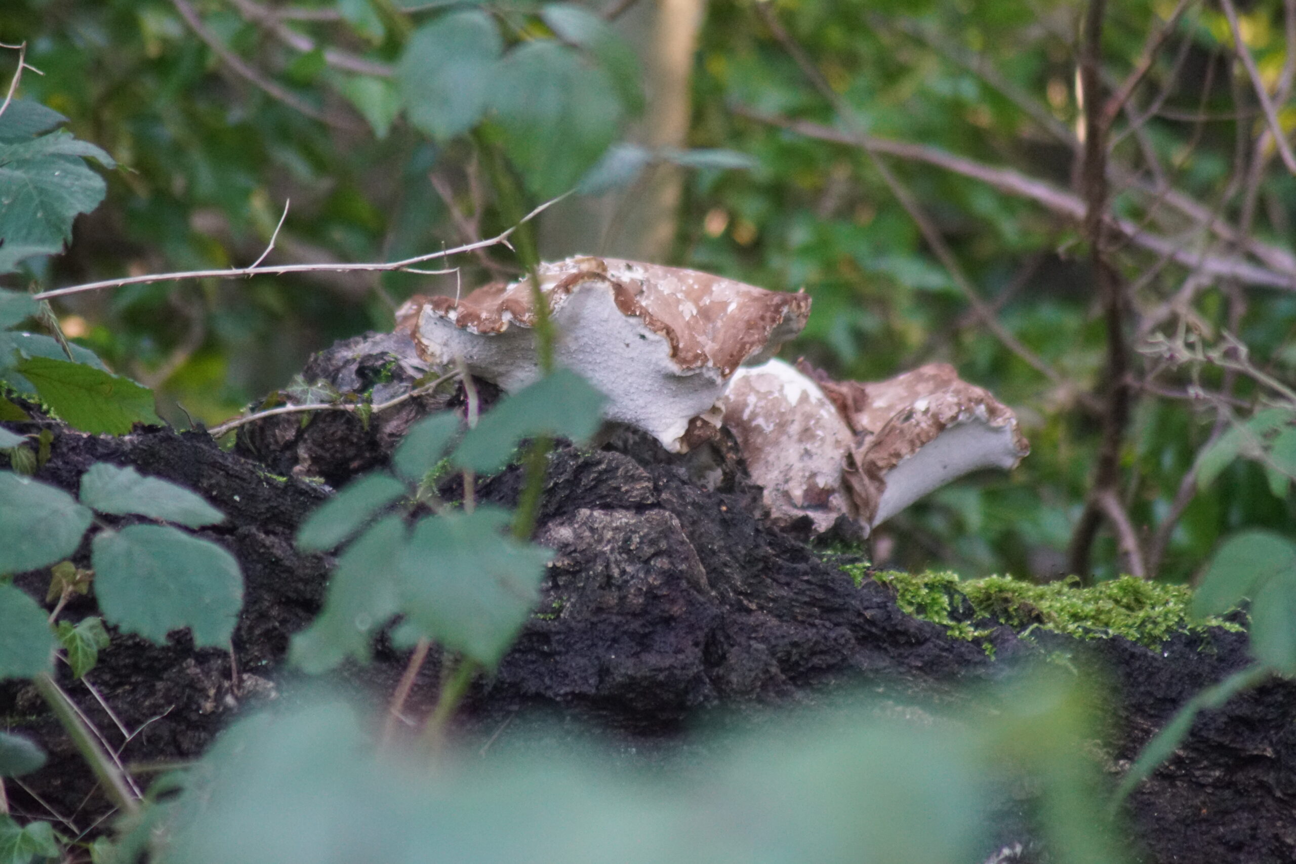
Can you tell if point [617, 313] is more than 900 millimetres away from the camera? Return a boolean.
false
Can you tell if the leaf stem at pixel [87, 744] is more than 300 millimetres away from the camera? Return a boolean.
true
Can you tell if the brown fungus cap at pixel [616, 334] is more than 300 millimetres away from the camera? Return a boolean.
true
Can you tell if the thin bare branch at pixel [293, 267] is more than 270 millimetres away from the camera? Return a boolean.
true
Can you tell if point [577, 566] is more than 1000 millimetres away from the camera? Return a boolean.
false
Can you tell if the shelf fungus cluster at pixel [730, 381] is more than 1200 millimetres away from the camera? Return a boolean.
false
